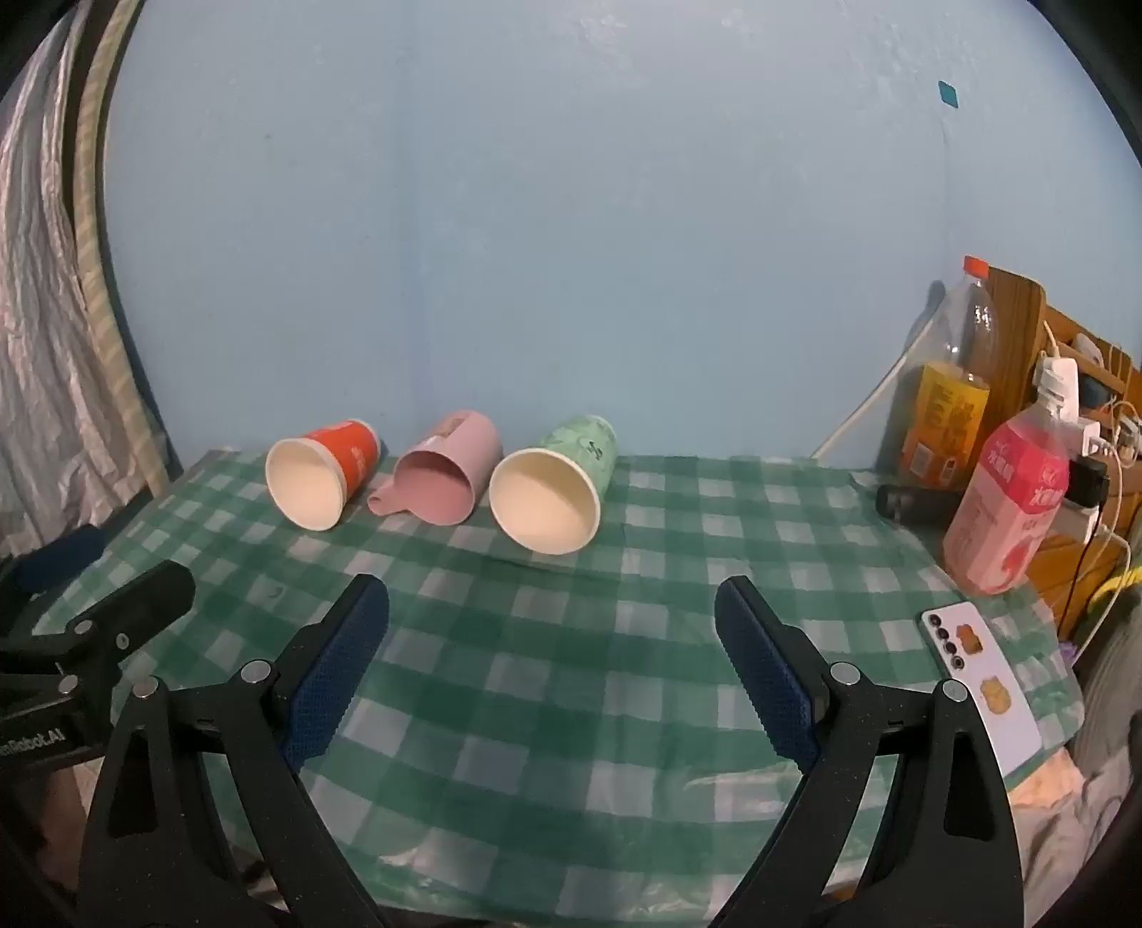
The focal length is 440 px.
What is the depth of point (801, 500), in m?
0.387
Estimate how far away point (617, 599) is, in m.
0.298
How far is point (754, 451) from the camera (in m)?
0.442
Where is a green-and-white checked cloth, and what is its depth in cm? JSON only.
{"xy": [553, 745], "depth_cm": 20.3}
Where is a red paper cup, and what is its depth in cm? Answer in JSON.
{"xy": [315, 472], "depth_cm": 37.5}
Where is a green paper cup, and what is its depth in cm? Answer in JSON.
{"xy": [544, 491], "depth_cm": 35.6}
